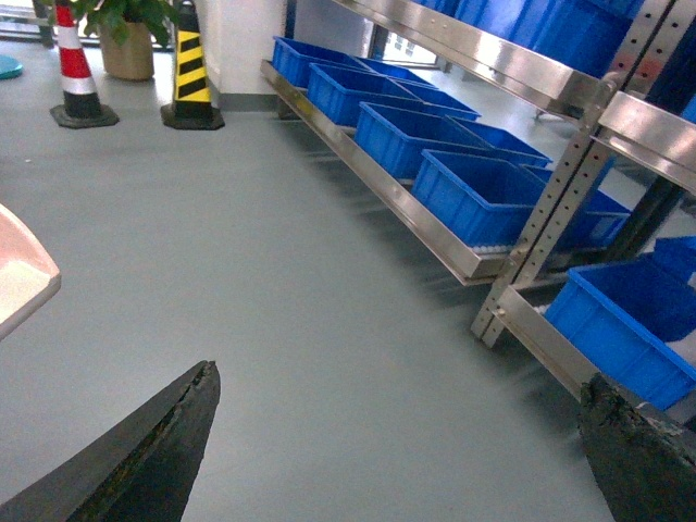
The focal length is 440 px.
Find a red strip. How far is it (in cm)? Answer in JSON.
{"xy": [73, 62], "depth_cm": 214.9}
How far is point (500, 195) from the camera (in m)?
1.79
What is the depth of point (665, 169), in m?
0.86
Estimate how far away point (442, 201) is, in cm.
145.8
